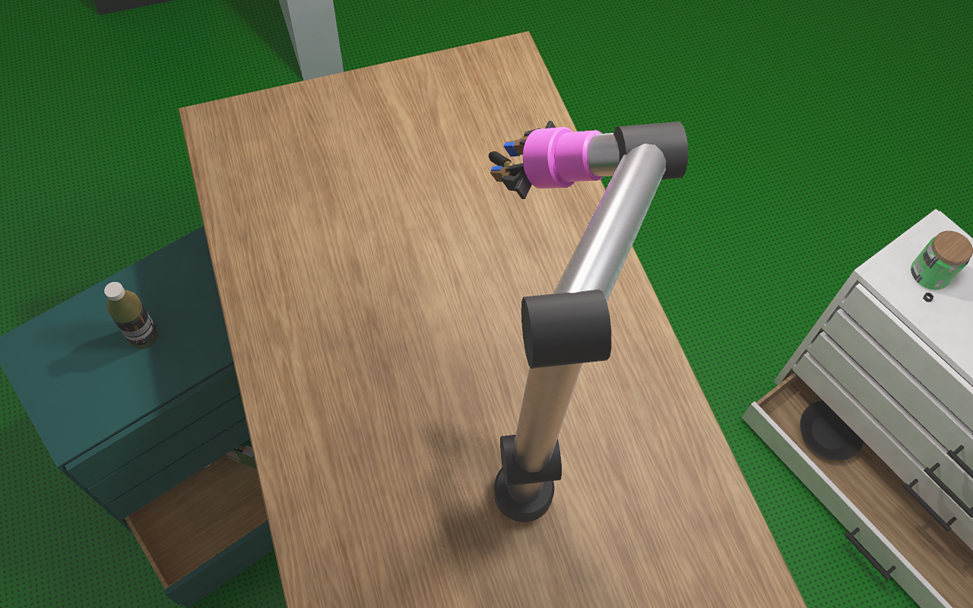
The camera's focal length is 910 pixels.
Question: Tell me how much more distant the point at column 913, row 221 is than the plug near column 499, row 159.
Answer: 1.34 m behind.

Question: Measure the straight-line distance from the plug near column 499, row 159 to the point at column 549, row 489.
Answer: That's roughly 0.48 m.

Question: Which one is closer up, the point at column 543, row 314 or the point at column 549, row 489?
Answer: The point at column 543, row 314 is nearer.

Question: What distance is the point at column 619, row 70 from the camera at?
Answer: Roughly 2.78 m.

